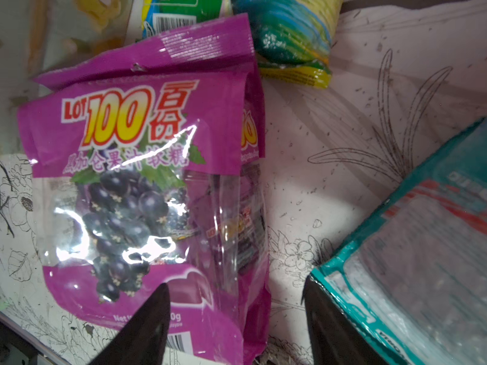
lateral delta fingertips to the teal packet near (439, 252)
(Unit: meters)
0.088 m right
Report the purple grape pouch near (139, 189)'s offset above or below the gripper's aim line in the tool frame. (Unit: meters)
0.037 m up
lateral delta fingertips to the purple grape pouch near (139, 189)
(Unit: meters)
0.047 m left
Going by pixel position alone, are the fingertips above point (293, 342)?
Yes
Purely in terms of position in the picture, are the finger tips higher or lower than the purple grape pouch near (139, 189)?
Lower
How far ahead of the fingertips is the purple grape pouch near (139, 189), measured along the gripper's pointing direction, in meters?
Approx. 0.028 m
